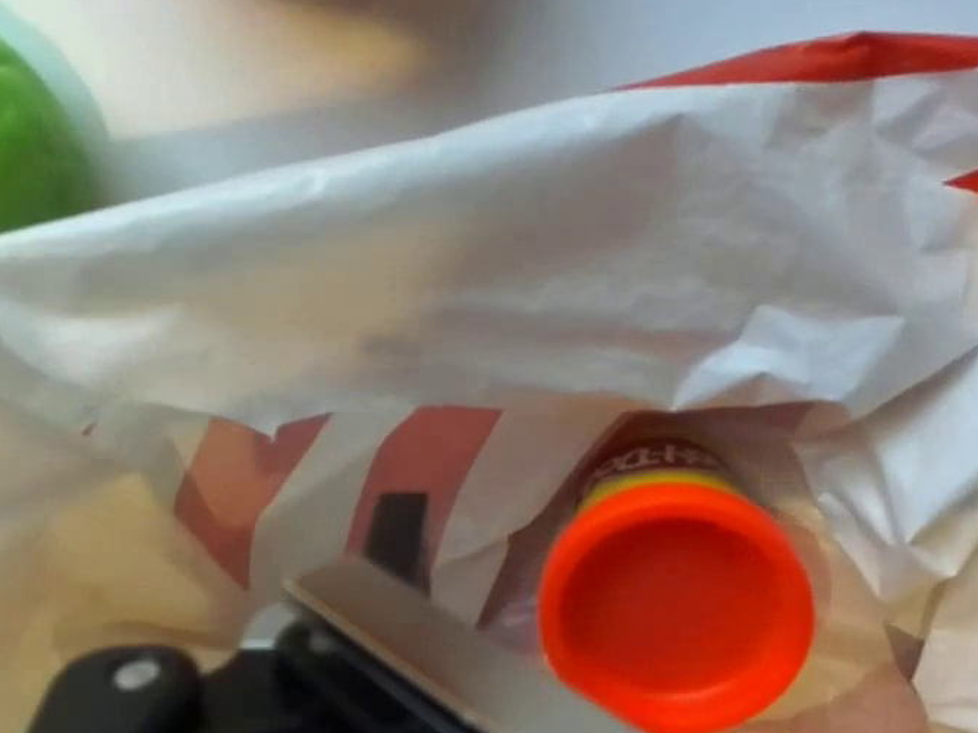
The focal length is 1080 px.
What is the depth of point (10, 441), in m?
0.16
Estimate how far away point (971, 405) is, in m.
0.21
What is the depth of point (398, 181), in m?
0.17
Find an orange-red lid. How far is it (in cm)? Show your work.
Location: (672, 587)
Endpoints: (559, 537), (797, 673)
Size in pixels = √((797 - 559)² + (673 - 537)²) = 274 px
True size ≈ 4.9 cm
Depth = focal length · true size / size in pixels = 1080 · 4.9 / 274 = 19.3 cm
